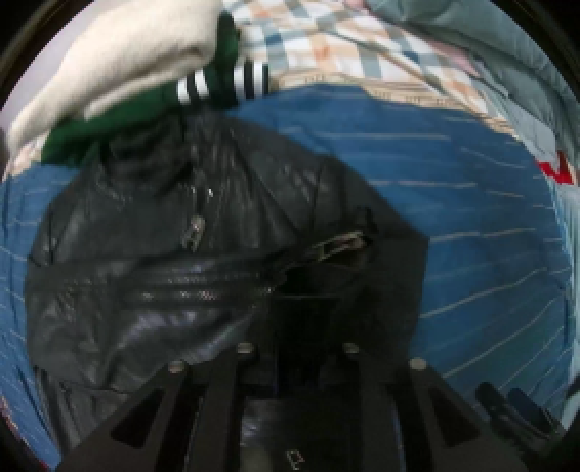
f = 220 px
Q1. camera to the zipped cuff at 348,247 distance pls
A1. 5.4 inches

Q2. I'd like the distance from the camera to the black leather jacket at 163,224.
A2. 5.9 inches

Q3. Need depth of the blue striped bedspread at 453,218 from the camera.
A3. 6.1 inches

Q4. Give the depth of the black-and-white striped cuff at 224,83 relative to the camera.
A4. 7.0 inches

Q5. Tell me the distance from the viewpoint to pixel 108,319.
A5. 5.0 inches

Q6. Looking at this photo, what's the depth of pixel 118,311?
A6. 5.2 inches

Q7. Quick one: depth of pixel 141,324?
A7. 5.1 inches

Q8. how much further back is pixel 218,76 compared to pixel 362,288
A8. 1.4 inches

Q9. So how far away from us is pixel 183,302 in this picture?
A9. 5.3 inches

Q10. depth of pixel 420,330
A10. 5.9 inches

